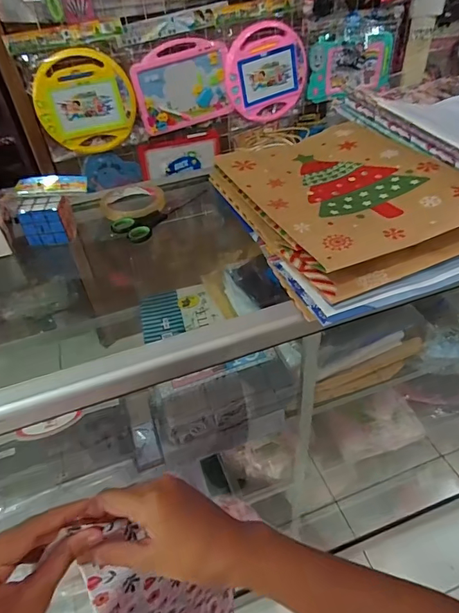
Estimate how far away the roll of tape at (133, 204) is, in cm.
63.9
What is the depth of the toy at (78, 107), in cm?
125.3
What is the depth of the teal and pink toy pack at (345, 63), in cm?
139.8
